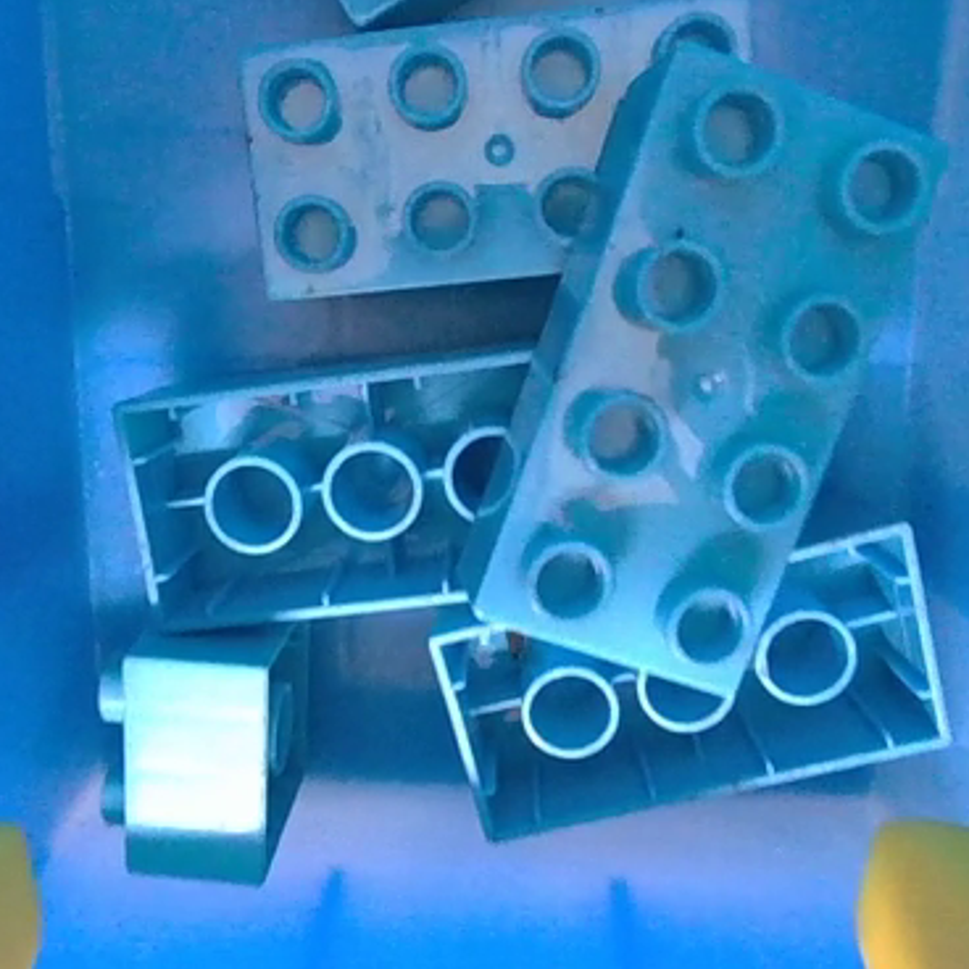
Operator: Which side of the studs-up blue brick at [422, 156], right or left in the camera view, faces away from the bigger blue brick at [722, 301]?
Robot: Left.
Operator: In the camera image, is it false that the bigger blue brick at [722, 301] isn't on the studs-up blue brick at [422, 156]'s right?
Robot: Yes.
